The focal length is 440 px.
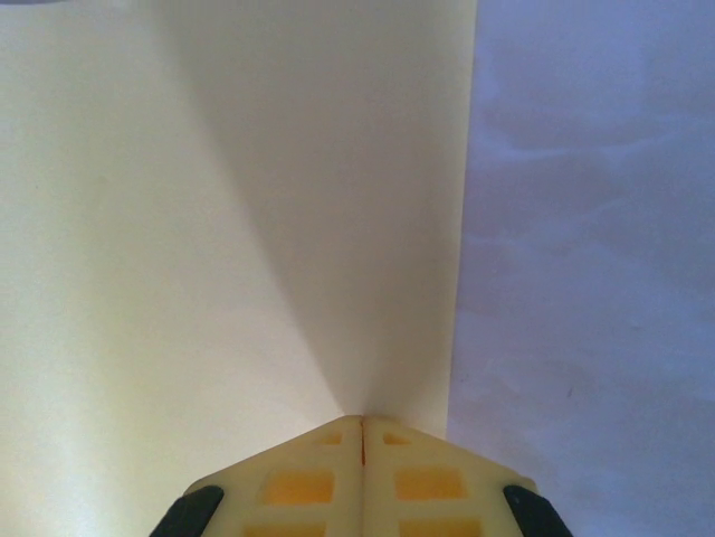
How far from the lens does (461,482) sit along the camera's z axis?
0.216ft

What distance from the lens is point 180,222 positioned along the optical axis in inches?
4.00

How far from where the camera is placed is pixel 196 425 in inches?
4.75

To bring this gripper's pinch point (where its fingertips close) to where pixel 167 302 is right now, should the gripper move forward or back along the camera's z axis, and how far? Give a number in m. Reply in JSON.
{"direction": "forward", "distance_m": 0.019}

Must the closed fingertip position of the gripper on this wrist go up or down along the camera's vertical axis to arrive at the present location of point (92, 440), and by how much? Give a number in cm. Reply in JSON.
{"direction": "down", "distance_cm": 2.1}

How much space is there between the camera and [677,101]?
2.22 inches

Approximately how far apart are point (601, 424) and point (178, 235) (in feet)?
0.310

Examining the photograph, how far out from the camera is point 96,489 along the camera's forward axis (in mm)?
154

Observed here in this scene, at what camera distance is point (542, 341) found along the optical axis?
7.3 cm

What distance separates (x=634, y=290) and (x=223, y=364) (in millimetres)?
88

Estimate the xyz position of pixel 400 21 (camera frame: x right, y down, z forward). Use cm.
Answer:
(0.7, -4.0, 6.9)

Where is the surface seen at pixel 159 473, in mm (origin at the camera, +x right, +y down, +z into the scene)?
(-62, 63, 136)

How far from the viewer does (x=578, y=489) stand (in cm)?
7.7

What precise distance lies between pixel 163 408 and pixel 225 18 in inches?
4.01

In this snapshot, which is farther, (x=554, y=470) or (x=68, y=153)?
(x=68, y=153)

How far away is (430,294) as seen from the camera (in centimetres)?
7.9

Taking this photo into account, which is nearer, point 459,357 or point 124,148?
point 459,357

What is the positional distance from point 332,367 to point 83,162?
0.083 m

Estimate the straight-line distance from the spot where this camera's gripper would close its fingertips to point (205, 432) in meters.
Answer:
0.051

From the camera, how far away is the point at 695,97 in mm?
56

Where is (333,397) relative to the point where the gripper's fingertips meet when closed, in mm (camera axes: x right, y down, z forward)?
(-6, -8, 3)

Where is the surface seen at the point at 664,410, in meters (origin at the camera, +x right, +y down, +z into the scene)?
(0.047, 0.021, 0.067)

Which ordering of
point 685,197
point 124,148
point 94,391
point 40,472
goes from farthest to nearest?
1. point 40,472
2. point 94,391
3. point 124,148
4. point 685,197

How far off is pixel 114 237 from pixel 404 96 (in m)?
0.086

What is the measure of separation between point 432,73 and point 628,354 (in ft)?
0.174

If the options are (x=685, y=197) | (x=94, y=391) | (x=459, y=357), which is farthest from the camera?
(x=94, y=391)

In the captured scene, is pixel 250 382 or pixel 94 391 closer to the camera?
pixel 250 382
